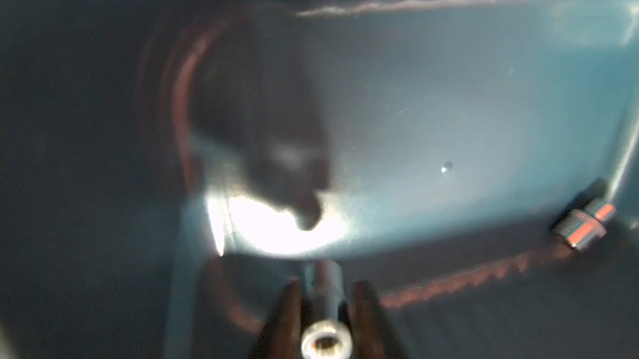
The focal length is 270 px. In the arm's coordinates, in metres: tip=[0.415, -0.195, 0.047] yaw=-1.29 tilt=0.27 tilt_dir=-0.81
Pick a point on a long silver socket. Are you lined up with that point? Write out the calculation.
Long silver socket: pixel (326, 337)
Going straight down, the gripper lands at: (326, 295)
Gap right in the picture ≈ -0.003 m
Gap up in the picture ≈ -0.002 m
Picture right, in the arm's axes = (cos(yaw), sin(yaw)) = (cos(-1.29), sin(-1.29)) = (0.277, -0.961)
Picture up, in the arm's axes = (-sin(yaw), cos(yaw)) = (0.961, 0.277)
Move = gap right · picture right + gap up · picture up = -0.003 · (0.277, -0.961) + (-0.002) · (0.961, 0.277) = (-0.003, 0.002) m
Goal = tip + move = (0.415, -0.195) + (-0.003, 0.002) = (0.412, -0.193) m
Length of the move = √((-0.003)² + 0.002²) = 0.004 m
Lined up (within 0.02 m)? 0.004 < 0.02, so yes
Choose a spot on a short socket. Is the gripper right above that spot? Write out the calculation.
Short socket: pixel (581, 226)
Going straight down, the gripper lands at: (326, 295)
Gap right in the picture ≈ 0.147 m
Gap up in the picture ≈ -0.012 m (measured in the arm's xy plane; from this camera angle, the point appears above the landing spot)
Picture right, in the arm's axes = (cos(yaw), sin(yaw)) = (cos(-1.29), sin(-1.29)) = (0.277, -0.961)
Picture up, in the arm's axes = (-sin(yaw), cos(yaw)) = (0.961, 0.277)
Move = gap right · picture right + gap up · picture up = 0.147 · (0.277, -0.961) + (-0.012) · (0.961, 0.277) = (0.029, -0.145) m
Goal = tip + move = (0.415, -0.195) + (0.029, -0.145) = (0.444, -0.340) m
Length of the move = √(0.029² + (-0.145)²) = 0.148 m
Lined up (within 0.02 m)? 0.148 ≥ 0.02, so no
